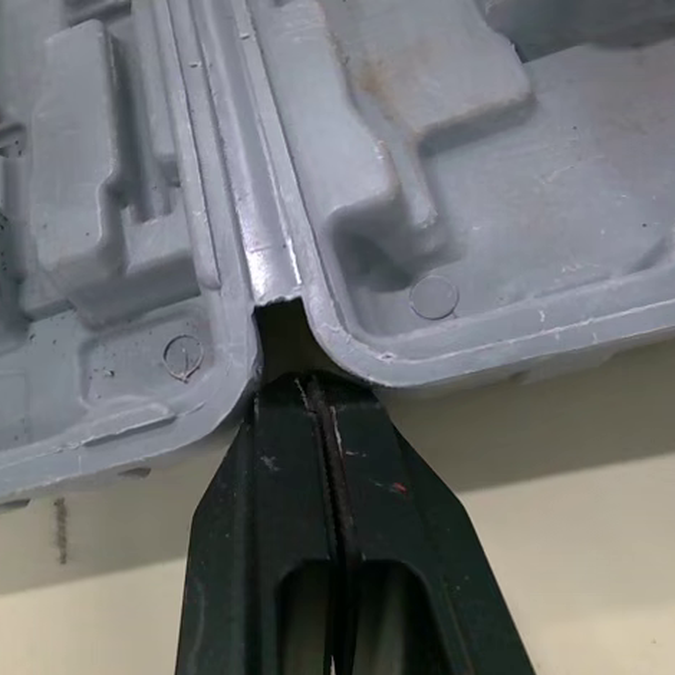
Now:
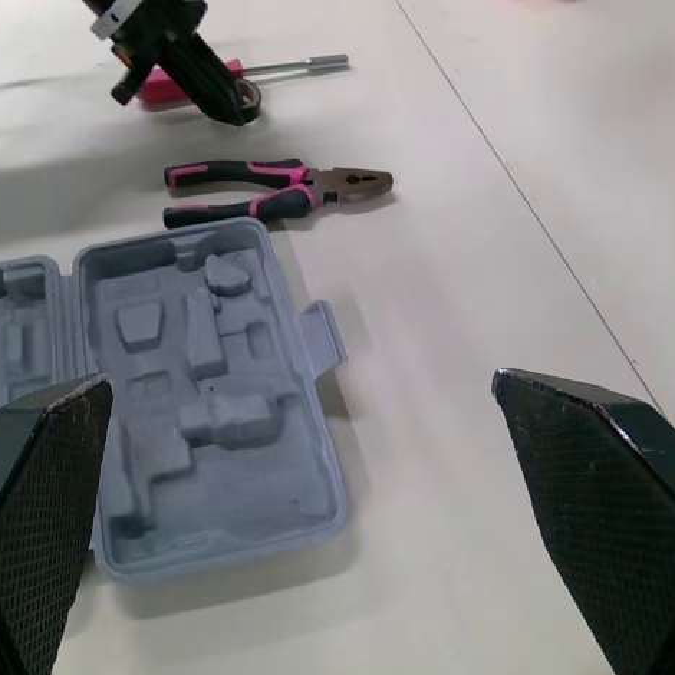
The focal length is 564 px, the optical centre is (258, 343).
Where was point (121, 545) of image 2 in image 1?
[365, 301]
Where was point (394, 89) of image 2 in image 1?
out of view
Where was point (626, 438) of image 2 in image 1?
on the gripper
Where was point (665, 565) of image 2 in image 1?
on the gripper
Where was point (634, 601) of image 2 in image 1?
on the gripper
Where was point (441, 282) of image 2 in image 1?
out of view
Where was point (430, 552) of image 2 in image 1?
out of view
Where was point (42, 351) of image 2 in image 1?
out of view
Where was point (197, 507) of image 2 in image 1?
[567, 193]
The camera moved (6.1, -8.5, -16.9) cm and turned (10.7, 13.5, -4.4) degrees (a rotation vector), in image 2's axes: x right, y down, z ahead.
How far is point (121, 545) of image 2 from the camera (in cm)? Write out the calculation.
Match in image 1: (365, 301)
Lens distortion: small
Corrected for the turn = (365, 301) rotated by (-10.7, -13.5, 4.4) degrees = (230, 410)
Disparity in y = 410 - 545 = -135 px
Pixels from centre = 410 - 343 = 67 px
Depth = (focal length * move down - pixels from centre * move ahead) / disparity = (564 * (-8.5) - 67 * (-16.9)) / (-135) = (-4794 - (-1132.3)) / (-135) = -3661.7 / (-135) = 27.1 cm
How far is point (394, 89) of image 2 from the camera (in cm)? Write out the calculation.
Match in image 1: out of view, so can't triangulate
Depth: about 45.3 cm
